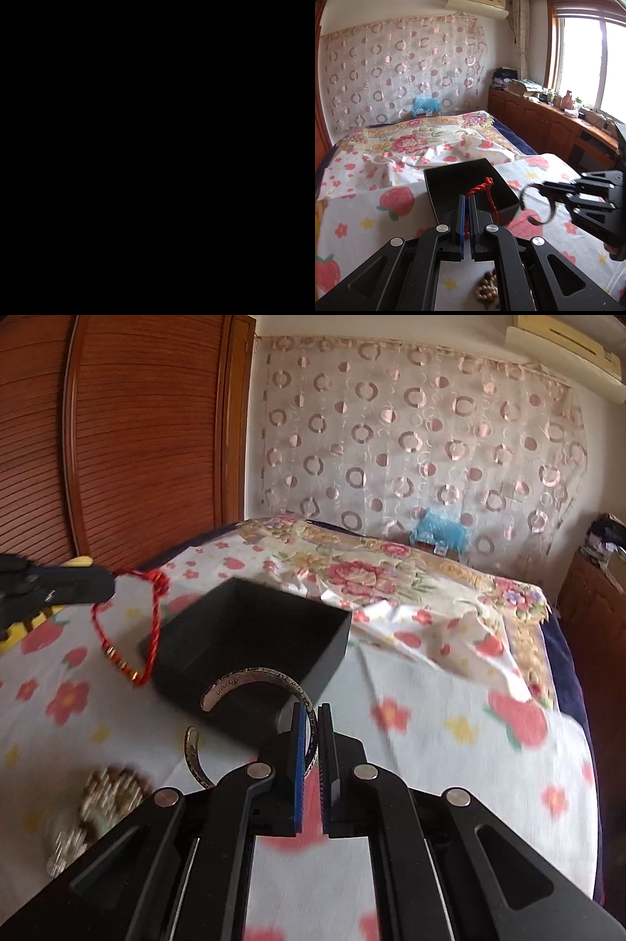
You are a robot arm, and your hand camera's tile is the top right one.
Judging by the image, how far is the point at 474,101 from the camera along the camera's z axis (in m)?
2.12

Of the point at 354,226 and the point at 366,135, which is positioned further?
the point at 366,135

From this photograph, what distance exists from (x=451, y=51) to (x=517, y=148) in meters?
1.56

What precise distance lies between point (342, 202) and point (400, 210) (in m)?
0.15

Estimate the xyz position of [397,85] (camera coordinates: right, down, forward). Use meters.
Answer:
(-0.919, -0.907, 1.570)

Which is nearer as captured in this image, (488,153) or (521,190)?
(521,190)

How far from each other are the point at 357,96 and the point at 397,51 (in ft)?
2.45

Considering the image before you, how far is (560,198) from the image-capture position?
0.16 metres

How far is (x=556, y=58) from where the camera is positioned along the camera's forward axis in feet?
4.57

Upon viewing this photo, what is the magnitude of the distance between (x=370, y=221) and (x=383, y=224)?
0.03 m

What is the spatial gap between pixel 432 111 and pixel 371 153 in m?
1.14

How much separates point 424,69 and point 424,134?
1120 mm

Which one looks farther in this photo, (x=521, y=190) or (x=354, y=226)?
(x=521, y=190)

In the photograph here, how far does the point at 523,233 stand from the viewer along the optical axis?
21.7 cm

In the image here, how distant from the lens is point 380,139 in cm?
100.3

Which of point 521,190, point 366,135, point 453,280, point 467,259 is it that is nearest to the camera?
point 453,280

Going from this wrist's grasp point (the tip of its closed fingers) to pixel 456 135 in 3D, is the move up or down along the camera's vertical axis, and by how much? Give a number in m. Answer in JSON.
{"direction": "up", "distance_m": 0.192}

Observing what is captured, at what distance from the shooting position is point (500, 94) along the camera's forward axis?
1929 millimetres

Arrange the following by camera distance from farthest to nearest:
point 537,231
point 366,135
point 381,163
point 366,135, point 381,163, point 537,231

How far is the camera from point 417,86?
5.611 ft

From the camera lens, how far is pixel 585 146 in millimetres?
982

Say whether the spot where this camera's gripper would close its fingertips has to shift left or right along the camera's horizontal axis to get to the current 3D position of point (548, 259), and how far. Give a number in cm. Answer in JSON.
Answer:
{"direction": "right", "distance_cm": 4.3}

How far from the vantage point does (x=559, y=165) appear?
0.40 meters

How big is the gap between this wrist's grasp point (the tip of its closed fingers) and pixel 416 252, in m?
0.08

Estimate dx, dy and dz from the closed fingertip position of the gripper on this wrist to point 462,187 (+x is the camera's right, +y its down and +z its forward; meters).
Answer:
(-0.013, 0.023, 0.168)

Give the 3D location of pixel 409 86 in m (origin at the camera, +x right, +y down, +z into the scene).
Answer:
(-0.788, -0.918, 1.653)

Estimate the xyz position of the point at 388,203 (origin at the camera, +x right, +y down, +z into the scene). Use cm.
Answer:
(-16.1, 9.3, 24.8)
